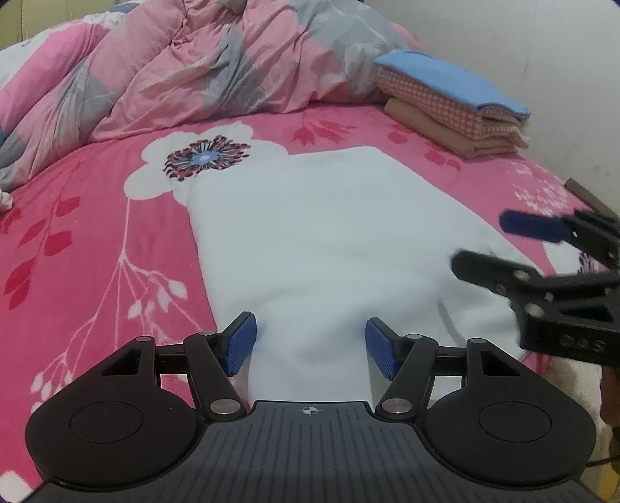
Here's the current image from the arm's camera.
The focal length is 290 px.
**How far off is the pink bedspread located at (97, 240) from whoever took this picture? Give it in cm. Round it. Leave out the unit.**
25

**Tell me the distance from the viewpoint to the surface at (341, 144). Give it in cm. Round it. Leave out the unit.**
44

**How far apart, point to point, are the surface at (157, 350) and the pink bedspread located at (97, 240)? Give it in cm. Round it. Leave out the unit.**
25

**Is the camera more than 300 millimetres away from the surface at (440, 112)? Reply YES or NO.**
YES.

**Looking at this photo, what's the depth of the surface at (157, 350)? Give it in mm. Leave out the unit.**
86

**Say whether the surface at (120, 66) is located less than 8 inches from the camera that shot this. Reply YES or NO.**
NO.

